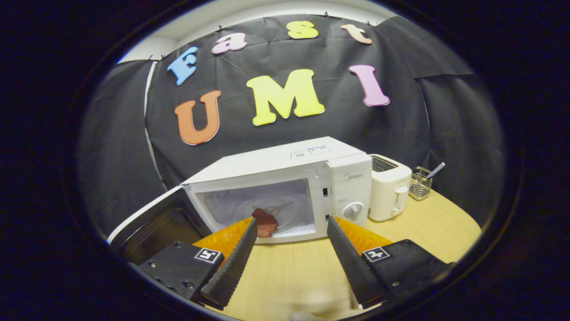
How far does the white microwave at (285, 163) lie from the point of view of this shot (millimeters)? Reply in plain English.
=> The depth is 262 mm.
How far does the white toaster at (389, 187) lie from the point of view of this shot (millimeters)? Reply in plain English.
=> The depth is 274 mm.
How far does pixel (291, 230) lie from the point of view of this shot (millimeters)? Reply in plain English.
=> The depth is 326 mm.
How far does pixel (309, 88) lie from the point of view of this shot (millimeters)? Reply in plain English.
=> The depth is 593 mm.
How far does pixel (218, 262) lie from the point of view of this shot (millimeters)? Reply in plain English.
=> The depth is 56 mm.
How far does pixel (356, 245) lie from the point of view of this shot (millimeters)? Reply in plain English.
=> The depth is 76 mm.
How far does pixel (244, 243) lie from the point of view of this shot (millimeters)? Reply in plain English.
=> The depth is 95 mm.
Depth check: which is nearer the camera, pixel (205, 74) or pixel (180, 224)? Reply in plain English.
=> The nearer one is pixel (180, 224).
